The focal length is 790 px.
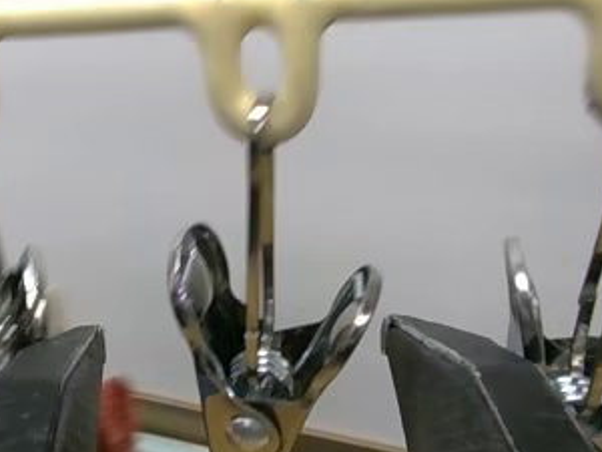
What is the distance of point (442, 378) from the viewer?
8.9 cm

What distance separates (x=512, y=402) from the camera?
7.8 centimetres

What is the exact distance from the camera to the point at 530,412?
0.077m

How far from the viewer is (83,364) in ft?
0.282

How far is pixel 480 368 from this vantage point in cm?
8.4

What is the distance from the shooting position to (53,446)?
0.225 ft
